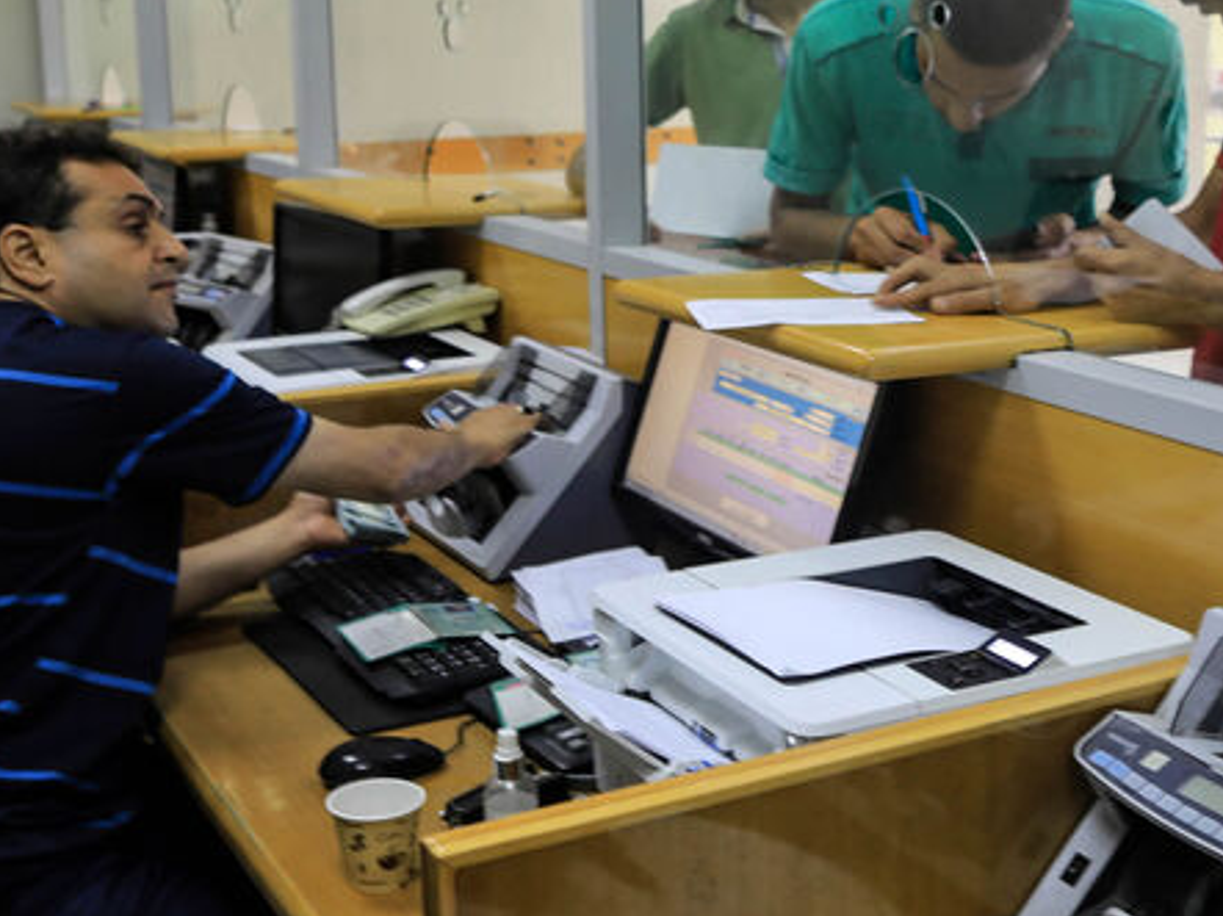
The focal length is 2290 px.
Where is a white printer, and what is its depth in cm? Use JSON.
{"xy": [856, 621], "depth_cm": 215.5}
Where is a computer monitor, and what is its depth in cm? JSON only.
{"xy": [748, 444], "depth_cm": 267.7}
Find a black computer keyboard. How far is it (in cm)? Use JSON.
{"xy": [369, 596], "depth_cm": 277.1}
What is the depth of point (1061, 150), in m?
2.835
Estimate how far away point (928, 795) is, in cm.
196.7
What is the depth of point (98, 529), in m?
2.482
